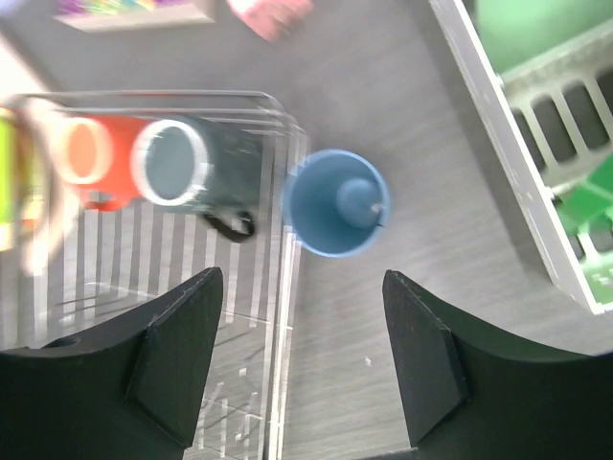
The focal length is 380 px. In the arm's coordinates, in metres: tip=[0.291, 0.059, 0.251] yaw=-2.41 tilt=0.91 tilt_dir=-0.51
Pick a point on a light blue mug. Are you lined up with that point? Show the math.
Light blue mug: at (337, 200)
Where the gripper would land, going straight down: (397, 240)
Error right in the picture ≈ -0.059 m
Error up in the picture ≈ 0.039 m
Picture right, in the arm's axes = (cos(yaw), sin(yaw)) = (cos(-2.41), sin(-2.41)) = (-0.744, -0.668)
Picture up, in the arm's axes = (-sin(yaw), cos(yaw)) = (0.668, -0.744)
Move = error right · picture right + error up · picture up = -0.059 · (-0.744, -0.668) + 0.039 · (0.668, -0.744) = (0.070, 0.010) m
Goal = tip + move = (0.291, 0.059) + (0.070, 0.010) = (0.361, 0.069) m
Distance to move = √(0.070² + 0.010²) = 0.071 m
Lined up (within 0.02 m)? 0.071 ≥ 0.02, so no
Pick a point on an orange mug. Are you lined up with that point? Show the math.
Orange mug: at (92, 146)
Where the gripper would land, going straight down: (397, 240)
Error right in the picture ≈ -0.242 m
Error up in the picture ≈ 0.084 m
Picture right, in the arm's axes = (cos(yaw), sin(yaw)) = (cos(-2.41), sin(-2.41)) = (-0.744, -0.668)
Picture up, in the arm's axes = (-sin(yaw), cos(yaw)) = (0.668, -0.744)
Move = error right · picture right + error up · picture up = -0.242 · (-0.744, -0.668) + 0.084 · (0.668, -0.744) = (0.236, 0.099) m
Goal = tip + move = (0.291, 0.059) + (0.236, 0.099) = (0.527, 0.158) m
Distance to move = √(0.236² + 0.099²) = 0.256 m
Lined up (within 0.02 m)? 0.256 ≥ 0.02, so no
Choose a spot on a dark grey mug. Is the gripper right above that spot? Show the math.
Dark grey mug: at (194, 165)
Where the gripper would land, going straight down: (397, 240)
Error right in the picture ≈ -0.145 m
Error up in the picture ≈ 0.064 m
Picture right, in the arm's axes = (cos(yaw), sin(yaw)) = (cos(-2.41), sin(-2.41)) = (-0.744, -0.668)
Picture up, in the arm's axes = (-sin(yaw), cos(yaw)) = (0.668, -0.744)
Move = error right · picture right + error up · picture up = -0.145 · (-0.744, -0.668) + 0.064 · (0.668, -0.744) = (0.151, 0.049) m
Goal = tip + move = (0.291, 0.059) + (0.151, 0.049) = (0.442, 0.108) m
Distance to move = √(0.151² + 0.049²) = 0.159 m
Lined up (within 0.02 m)? 0.159 ≥ 0.02, so no
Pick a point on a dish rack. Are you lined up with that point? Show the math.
Dish rack: at (122, 258)
Where the gripper would land, going straight down: (397, 240)
Error right in the picture ≈ -0.353 m
Error up in the picture ≈ -0.032 m
Picture right, in the arm's axes = (cos(yaw), sin(yaw)) = (cos(-2.41), sin(-2.41)) = (-0.744, -0.668)
Picture up, in the arm's axes = (-sin(yaw), cos(yaw)) = (0.668, -0.744)
Move = error right · picture right + error up · picture up = -0.353 · (-0.744, -0.668) + (-0.032) · (0.668, -0.744) = (0.241, 0.260) m
Goal = tip + move = (0.291, 0.059) + (0.241, 0.260) = (0.532, 0.319) m
Distance to move = √(0.241² + 0.260²) = 0.355 m
Lined up (within 0.02 m)? 0.355 ≥ 0.02, so no
